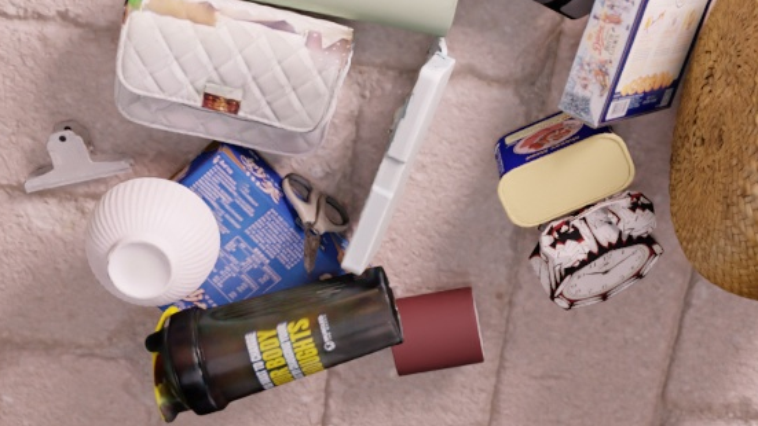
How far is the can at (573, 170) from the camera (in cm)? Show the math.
Opposite edges: (498, 195), (625, 142)
Actual size parallel to the image plane ≈ 12.3 cm
Size in pixels = √((625 - 498)² + (195 - 142)²) = 138 px
Focal length ≈ 1260 px
Distance = focal length · actual size / size in pixels = 1260 · 12.3 / 138 = 112.3 cm
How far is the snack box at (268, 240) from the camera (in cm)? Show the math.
Opposite edges: (165, 317), (345, 206)
Actual size parallel to the image plane ≈ 19.7 cm
Size in pixels = √((345 - 165)² + (317 - 206)²) = 211 px
Distance = focal length · actual size / size in pixels = 1260 · 19.7 / 211 = 117.6 cm
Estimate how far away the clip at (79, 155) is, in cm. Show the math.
Opposite edges: (23, 184), (130, 163)
Actual size parallel to the image plane ≈ 9.9 cm
Size in pixels = √((130 - 23)² + (184 - 163)²) = 109 px
Distance = focal length · actual size / size in pixels = 1260 · 9.9 / 109 = 114.4 cm
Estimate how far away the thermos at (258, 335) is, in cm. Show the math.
Opposite edges: (152, 370), (399, 317)
Actual size parallel to the image plane ≈ 22.3 cm
Size in pixels = √((399 - 152)² + (370 - 317)²) = 253 px
Distance = focal length · actual size / size in pixels = 1260 · 22.3 / 253 = 111.1 cm
